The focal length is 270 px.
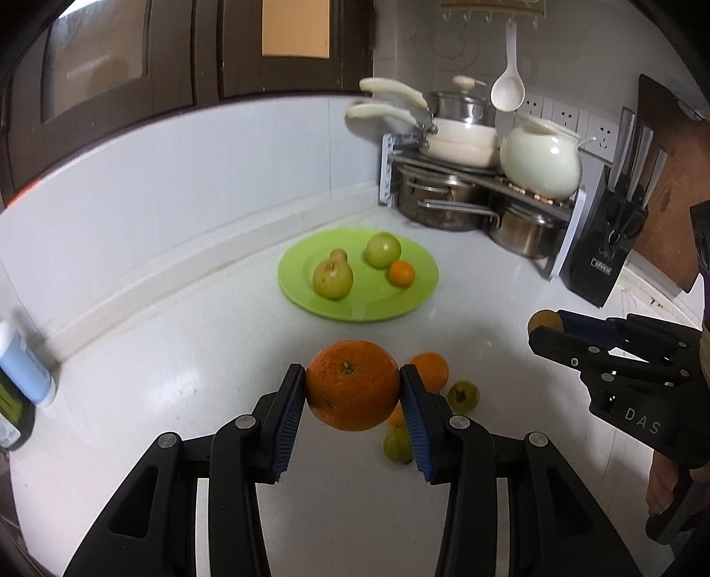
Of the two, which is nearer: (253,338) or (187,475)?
(187,475)

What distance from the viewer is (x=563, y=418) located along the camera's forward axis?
7.88 inches

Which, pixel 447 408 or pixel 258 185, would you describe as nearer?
pixel 447 408

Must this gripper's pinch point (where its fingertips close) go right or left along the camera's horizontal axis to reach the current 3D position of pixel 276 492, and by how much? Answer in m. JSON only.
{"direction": "left", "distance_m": 0.059}

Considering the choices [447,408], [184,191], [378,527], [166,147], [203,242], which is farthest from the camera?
[203,242]

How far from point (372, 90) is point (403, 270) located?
32.6cm

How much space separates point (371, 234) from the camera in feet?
1.45

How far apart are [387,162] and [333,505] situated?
0.56 metres

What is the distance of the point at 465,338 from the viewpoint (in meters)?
0.29

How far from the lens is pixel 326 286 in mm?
309

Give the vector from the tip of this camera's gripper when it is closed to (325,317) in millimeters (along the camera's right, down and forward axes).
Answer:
(-32, -16, 186)

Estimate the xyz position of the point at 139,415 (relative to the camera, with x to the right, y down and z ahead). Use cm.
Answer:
(-22.1, 11.8, 19.8)

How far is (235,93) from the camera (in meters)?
0.32

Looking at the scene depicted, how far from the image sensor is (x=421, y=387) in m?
0.10

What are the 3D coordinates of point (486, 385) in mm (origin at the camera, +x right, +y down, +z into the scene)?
(136, 85, 244)

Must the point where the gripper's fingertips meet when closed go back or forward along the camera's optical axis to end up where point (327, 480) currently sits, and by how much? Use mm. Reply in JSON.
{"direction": "forward", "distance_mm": 47}

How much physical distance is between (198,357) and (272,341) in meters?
0.09

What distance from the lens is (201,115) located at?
10.31 inches

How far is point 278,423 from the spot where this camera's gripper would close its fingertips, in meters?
0.06

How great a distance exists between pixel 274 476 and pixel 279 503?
14.8 cm

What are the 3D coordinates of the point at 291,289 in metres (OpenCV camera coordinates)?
(-0.075, -0.015, 0.328)

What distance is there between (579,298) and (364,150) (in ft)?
1.64

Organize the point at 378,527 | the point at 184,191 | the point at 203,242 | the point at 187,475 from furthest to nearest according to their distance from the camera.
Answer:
the point at 203,242, the point at 184,191, the point at 378,527, the point at 187,475

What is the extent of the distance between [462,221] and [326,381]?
477 mm

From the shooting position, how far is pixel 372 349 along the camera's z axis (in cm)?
11.1

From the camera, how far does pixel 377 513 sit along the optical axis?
6.18 inches
